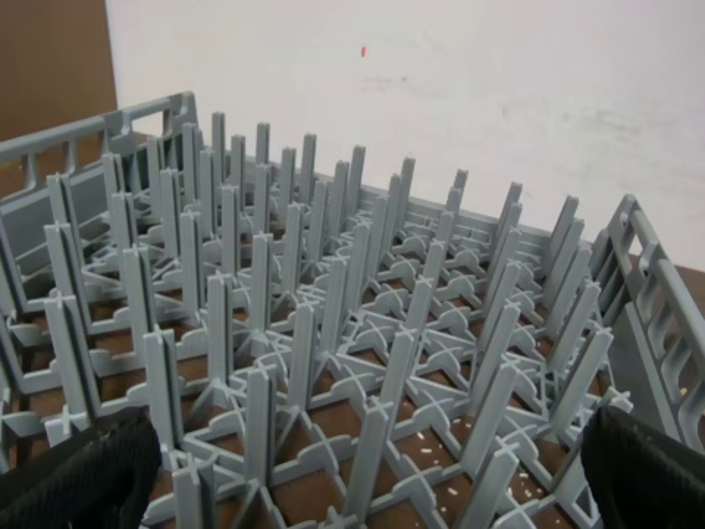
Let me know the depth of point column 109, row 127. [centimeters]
44.1 cm
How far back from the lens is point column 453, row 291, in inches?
17.3 in
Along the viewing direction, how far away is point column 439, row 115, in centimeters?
57.9 cm
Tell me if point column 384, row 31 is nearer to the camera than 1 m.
yep
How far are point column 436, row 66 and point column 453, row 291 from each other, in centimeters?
28.1 cm
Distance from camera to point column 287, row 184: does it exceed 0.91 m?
nope
